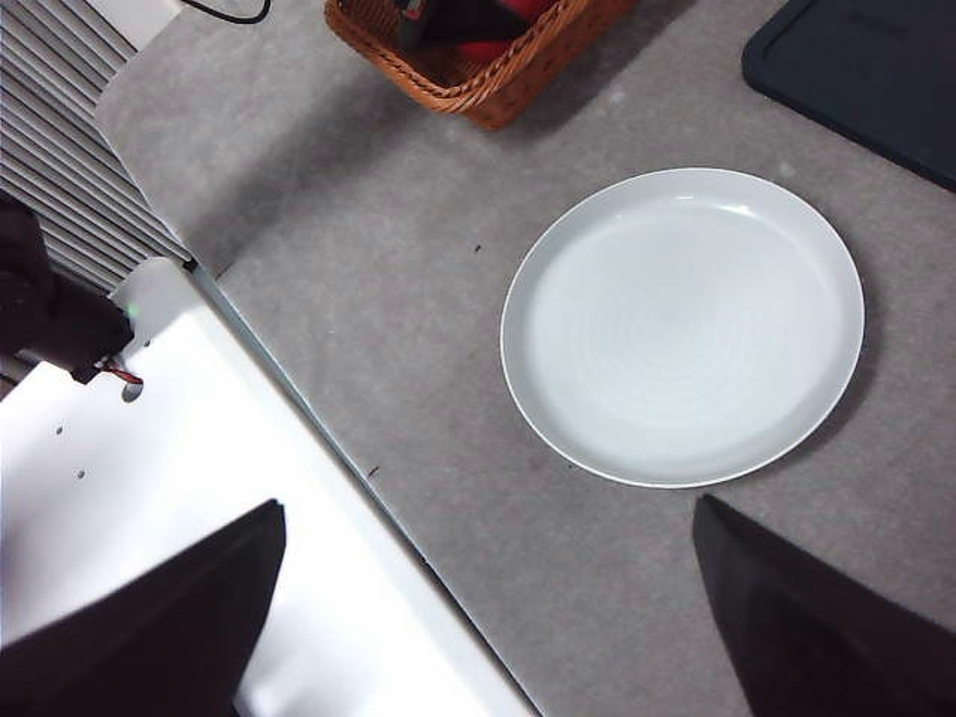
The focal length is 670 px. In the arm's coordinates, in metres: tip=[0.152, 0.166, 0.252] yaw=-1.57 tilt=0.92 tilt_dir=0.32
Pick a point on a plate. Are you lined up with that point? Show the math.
Plate: pixel (681, 320)
Where the gripper would land if it went straight down: (679, 639)
Error right in the picture ~ 0.023 m
Error up in the picture ~ 0.159 m
Picture right, in the arm's axes = (cos(yaw), sin(yaw)) = (cos(-1.57), sin(-1.57)) = (0.001, -1.000)
Picture up, in the arm's axes = (-sin(yaw), cos(yaw)) = (1.000, 0.001)
Move = error right * picture right + error up * picture up = 0.023 * (0.001, -1.000) + 0.159 * (1.000, 0.001) = (0.159, -0.023) m
New position = tip + move = (0.152, 0.166) + (0.159, -0.023) = (0.311, 0.143) m
Length of the move = sqrt(0.159**2 + (-0.023)**2) = 0.161 m
Lined up (within 0.02 m)? 0.161 >= 0.02, so no
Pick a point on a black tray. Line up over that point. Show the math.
Black tray: pixel (864, 66)
Where the gripper would land if it went straight down: (679, 639)
Error right in the picture ~ 0.142 m
Error up in the picture ~ 0.297 m
Picture right, in the arm's axes = (cos(yaw), sin(yaw)) = (cos(-1.57), sin(-1.57)) = (0.001, -1.000)
Picture up, in the arm's axes = (-sin(yaw), cos(yaw)) = (1.000, 0.001)
Move = error right * picture right + error up * picture up = 0.142 * (0.001, -1.000) + 0.297 * (1.000, 0.001) = (0.297, -0.142) m
New position = tip + move = (0.152, 0.166) + (0.297, -0.142) = (0.449, 0.024) m
Length of the move = sqrt(0.297**2 + (-0.142)**2) = 0.329 m
Lined up before moving (within 0.02 m)? 0.329 >= 0.02, so no
